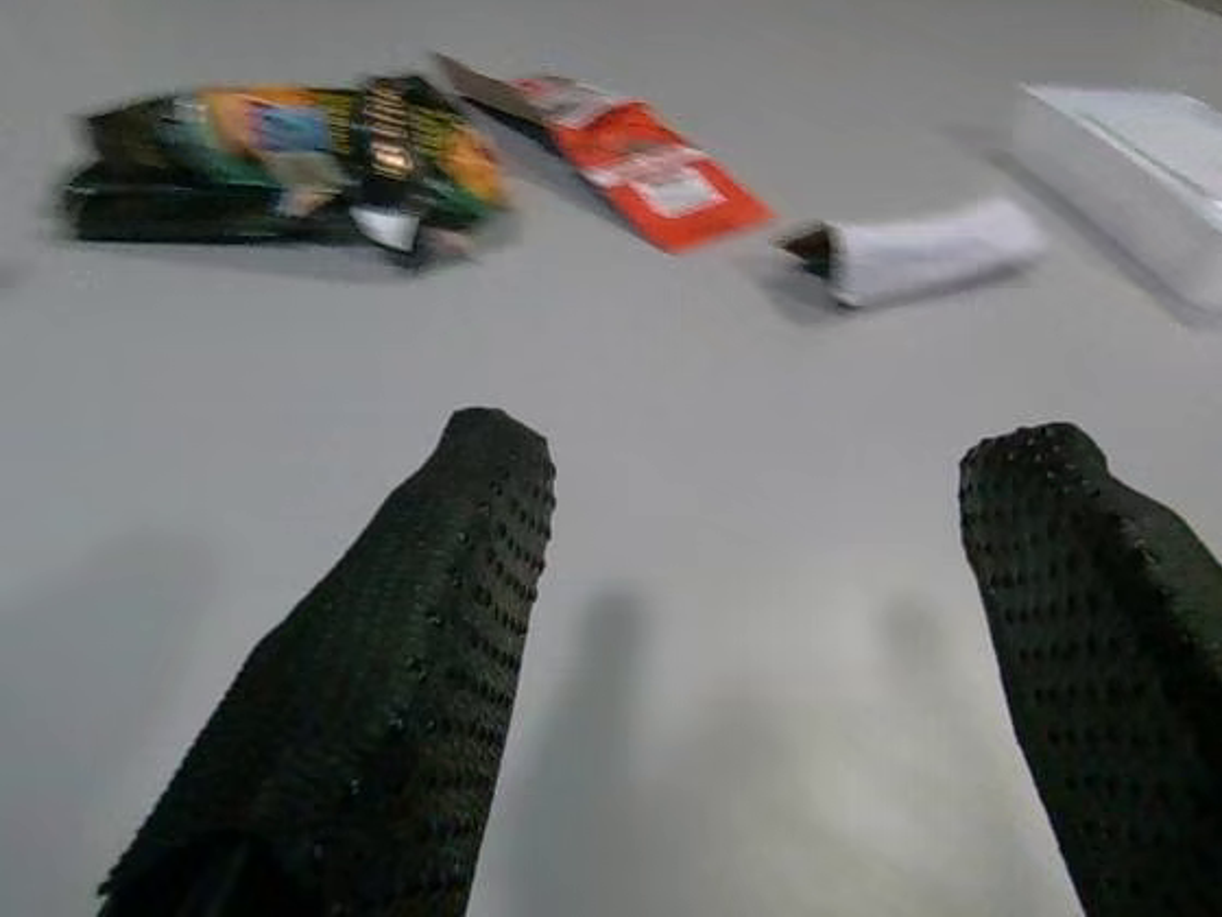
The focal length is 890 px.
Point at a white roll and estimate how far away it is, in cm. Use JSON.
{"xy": [917, 252], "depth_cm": 27.7}
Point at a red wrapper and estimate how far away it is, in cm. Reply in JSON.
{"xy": [642, 162], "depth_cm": 31.9}
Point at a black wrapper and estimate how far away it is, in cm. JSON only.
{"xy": [284, 153], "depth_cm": 24.6}
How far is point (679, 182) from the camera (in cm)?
31.7
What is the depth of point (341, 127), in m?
0.244
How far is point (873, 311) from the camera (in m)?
0.278
